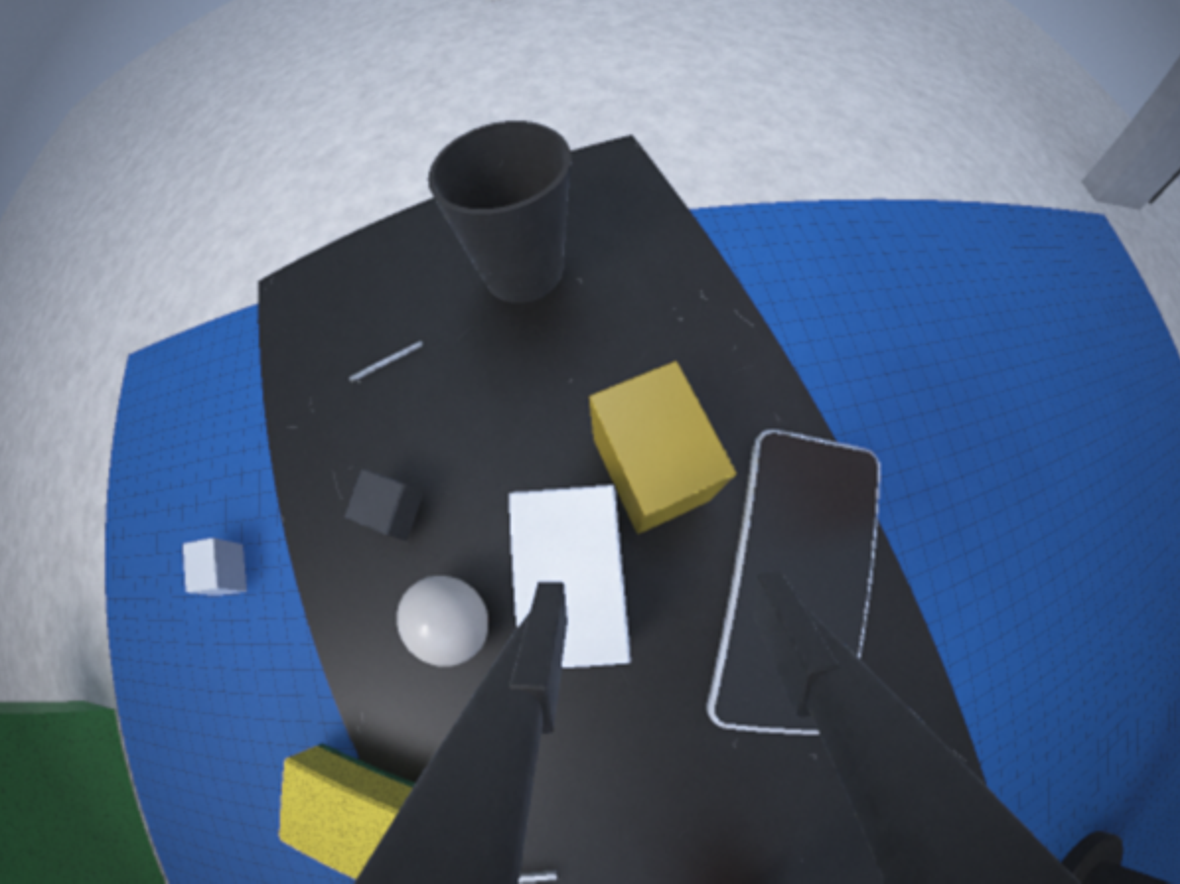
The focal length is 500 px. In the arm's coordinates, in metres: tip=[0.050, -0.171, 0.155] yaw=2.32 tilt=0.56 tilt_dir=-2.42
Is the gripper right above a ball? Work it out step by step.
Ball: at (442, 620)
Spot straight below the gripper: (637, 596)
Offset right in the picture ≈ -0.084 m
Offset up in the picture ≈ -0.012 m
Picture right, in the arm's axes = (cos(yaw), sin(yaw)) = (cos(2.32), sin(2.32)) = (-0.681, 0.732)
Picture up, in the arm's axes = (-sin(yaw), cos(yaw)) = (-0.732, -0.681)
Move = offset right × picture right + offset up × picture up = -0.084 × (-0.681, 0.732) + (-0.012) × (-0.732, -0.681) = (0.066, -0.053) m
New position = tip + move = (0.050, -0.171) + (0.066, -0.053) = (0.116, -0.224) m
Length of the move = √(0.066² + (-0.053)²) = 0.085 m
Lined up (within 0.02 m)? 0.085 ≥ 0.02, so no
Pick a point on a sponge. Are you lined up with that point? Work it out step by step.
Sponge: at (338, 806)
Spot straight below the gripper: (637, 596)
Offset right in the picture ≈ -0.145 m
Offset up in the picture ≈ -0.113 m
Picture right, in the arm's axes = (cos(yaw), sin(yaw)) = (cos(2.32), sin(2.32)) = (-0.681, 0.732)
Picture up, in the arm's axes = (-sin(yaw), cos(yaw)) = (-0.732, -0.681)
Move = offset right × picture right + offset up × picture up = -0.145 × (-0.681, 0.732) + (-0.113) × (-0.732, -0.681) = (0.181, -0.029) m
New position = tip + move = (0.050, -0.171) + (0.181, -0.029) = (0.231, -0.200) m
Length of the move = √(0.181² + (-0.029)²) = 0.183 m
Lined up (within 0.02 m)? 0.183 ≥ 0.02, so no
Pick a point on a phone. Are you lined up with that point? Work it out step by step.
Phone: at (817, 551)
Spot straight below the gripper: (637, 596)
Offset right in the picture ≈ 0.092 m
Offset up in the picture ≈ 0.017 m
Picture right, in the arm's axes = (cos(yaw), sin(yaw)) = (cos(2.32), sin(2.32)) = (-0.681, 0.732)
Picture up, in the arm's axes = (-sin(yaw), cos(yaw)) = (-0.732, -0.681)
Move = offset right × picture right + offset up × picture up = 0.092 × (-0.681, 0.732) + 0.017 × (-0.732, -0.681) = (-0.075, 0.056) m
New position = tip + move = (0.050, -0.171) + (-0.075, 0.056) = (-0.025, -0.115) m
Length of the move = √((-0.075)² + 0.056²) = 0.094 m
Lined up (within 0.02 m)? 0.094 ≥ 0.02, so no
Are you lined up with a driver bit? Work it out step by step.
Driver bit: at (537, 877)
Spot straight below the gripper: (637, 596)
Offset right in the picture ≈ -0.054 m
Offset up in the picture ≈ -0.157 m
Picture right, in the arm's axes = (cos(yaw), sin(yaw)) = (cos(2.32), sin(2.32)) = (-0.681, 0.732)
Picture up, in the arm's axes = (-sin(yaw), cos(yaw)) = (-0.732, -0.681)
Move = offset right × picture right + offset up × picture up = -0.054 × (-0.681, 0.732) + (-0.157) × (-0.732, -0.681) = (0.152, 0.067) m
New position = tip + move = (0.050, -0.171) + (0.152, 0.067) = (0.202, -0.104) m
Length of the move = √(0.152² + 0.067²) = 0.166 m
Lined up (within 0.02 m)? 0.166 ≥ 0.02, so no
